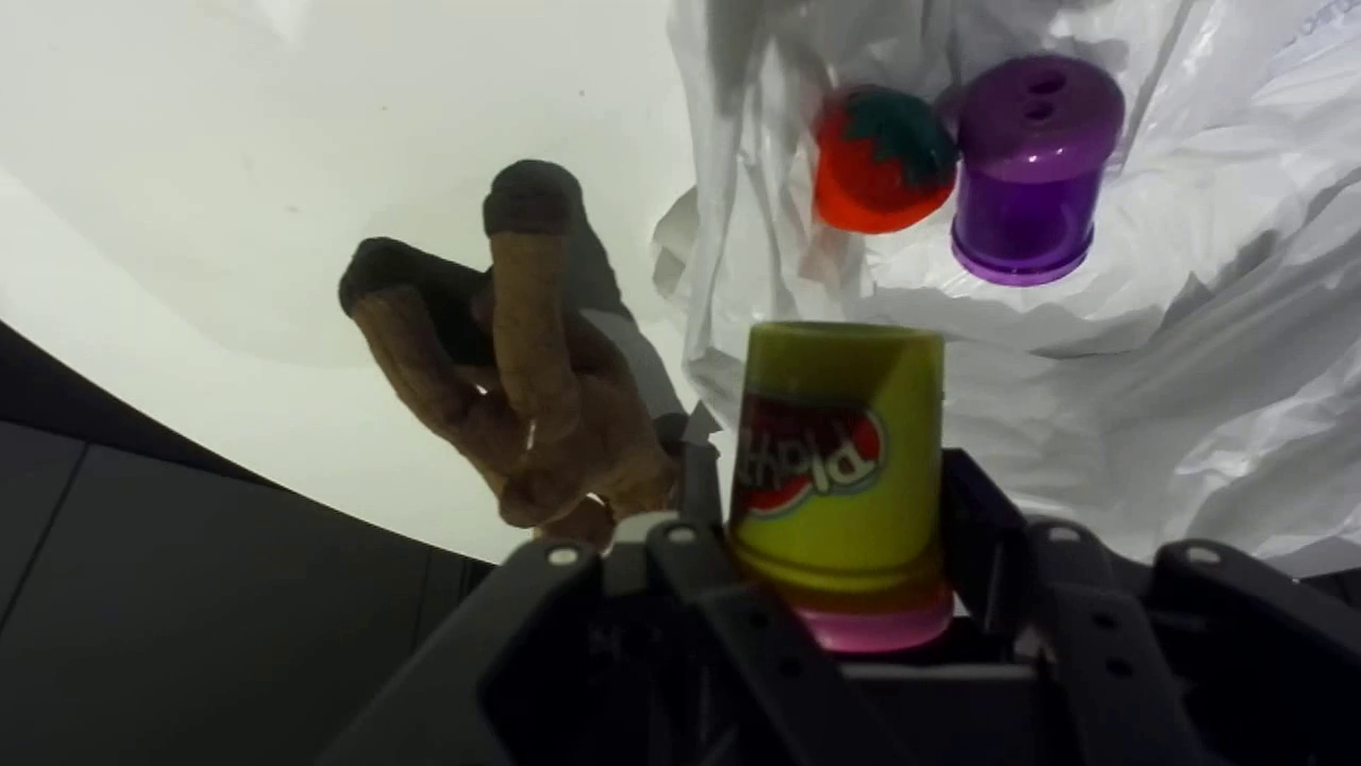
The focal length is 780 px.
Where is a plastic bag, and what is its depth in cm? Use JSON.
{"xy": [1148, 447], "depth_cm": 29.9}
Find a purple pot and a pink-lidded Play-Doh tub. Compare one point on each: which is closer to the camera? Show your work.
Purple pot: at (1026, 217), depth ≈ 25.2 cm
Pink-lidded Play-Doh tub: at (840, 469), depth ≈ 13.4 cm
Depths: 13.4 < 25.2
Answer: pink-lidded Play-Doh tub
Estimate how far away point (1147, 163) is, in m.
0.266
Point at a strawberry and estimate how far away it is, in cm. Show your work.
Position in the image: (886, 164)
Edge pixels: (884, 233), (886, 89)
Span in the image = √((886 − 884)² + (233 − 89)²) = 144 px
Physical span ≈ 4.5 cm
Distance from the camera = focal length × physical span ÷ span in the image = 780 × 4.5 ÷ 144 = 24.4 cm
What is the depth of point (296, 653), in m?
1.999
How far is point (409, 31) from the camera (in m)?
0.237
